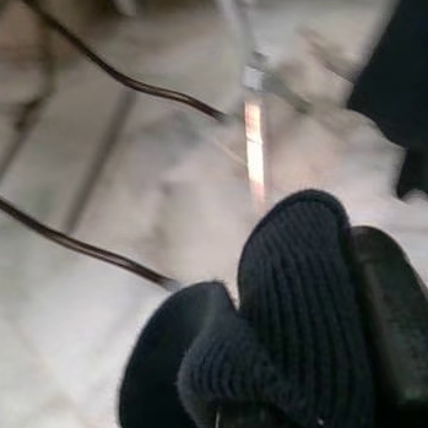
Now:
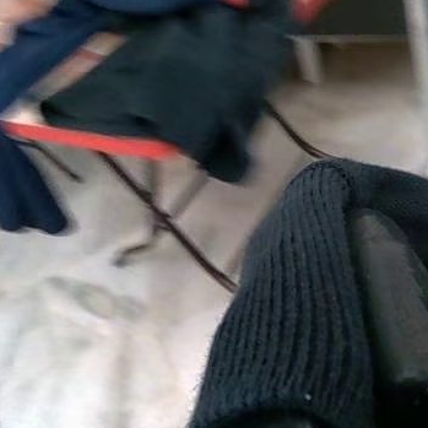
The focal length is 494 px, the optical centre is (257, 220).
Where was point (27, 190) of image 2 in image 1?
out of view
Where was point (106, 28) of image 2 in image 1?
out of view
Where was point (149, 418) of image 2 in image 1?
[14, 404]
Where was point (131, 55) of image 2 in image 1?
out of view
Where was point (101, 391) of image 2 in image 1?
out of view
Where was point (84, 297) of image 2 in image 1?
out of view
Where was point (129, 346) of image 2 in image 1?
out of view
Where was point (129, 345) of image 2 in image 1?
out of view
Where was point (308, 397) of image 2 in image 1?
on the gripper
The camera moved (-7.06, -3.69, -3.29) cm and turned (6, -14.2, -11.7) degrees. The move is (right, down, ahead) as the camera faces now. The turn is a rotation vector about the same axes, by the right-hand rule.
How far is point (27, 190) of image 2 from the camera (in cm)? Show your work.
In image 1: out of view, so can't triangulate
Estimated depth ≈ 56.0 cm
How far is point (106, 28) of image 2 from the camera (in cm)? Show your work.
In image 1: out of view, so can't triangulate
Estimated depth ≈ 56.8 cm
